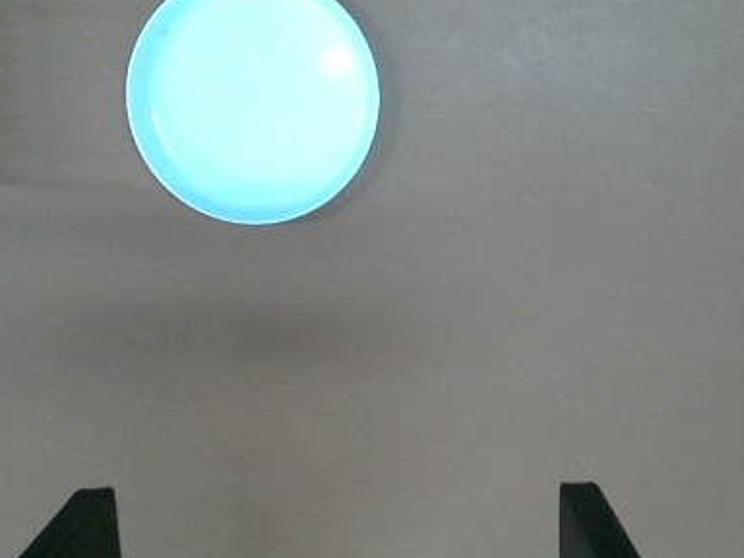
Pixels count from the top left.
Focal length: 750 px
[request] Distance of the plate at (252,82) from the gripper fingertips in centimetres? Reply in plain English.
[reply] Measured from the fingertips, the plate at (252,82) is 44.1 centimeters away.
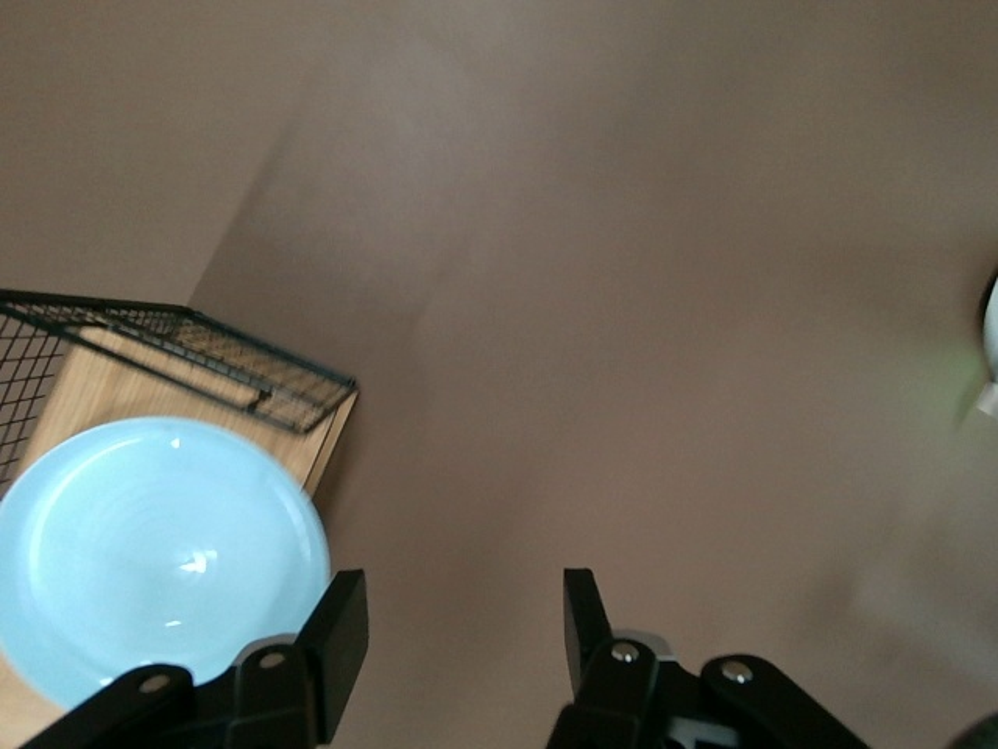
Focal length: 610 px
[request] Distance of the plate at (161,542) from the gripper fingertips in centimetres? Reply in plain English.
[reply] Measured from the fingertips, the plate at (161,542) is 25.6 centimeters away.
